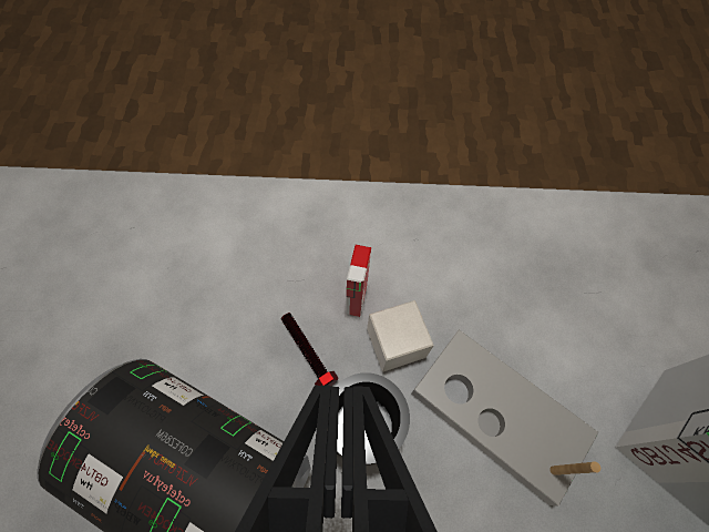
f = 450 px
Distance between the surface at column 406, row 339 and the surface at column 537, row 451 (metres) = 0.10
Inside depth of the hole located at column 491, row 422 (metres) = 0.01
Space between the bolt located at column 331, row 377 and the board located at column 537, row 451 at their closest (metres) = 0.05
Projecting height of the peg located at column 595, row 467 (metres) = 0.05
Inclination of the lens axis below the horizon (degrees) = 64
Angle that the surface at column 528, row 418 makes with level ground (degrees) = 0
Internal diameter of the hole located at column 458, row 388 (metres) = 0.02
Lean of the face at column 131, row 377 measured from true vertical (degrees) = 46
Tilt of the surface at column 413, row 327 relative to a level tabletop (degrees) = 0
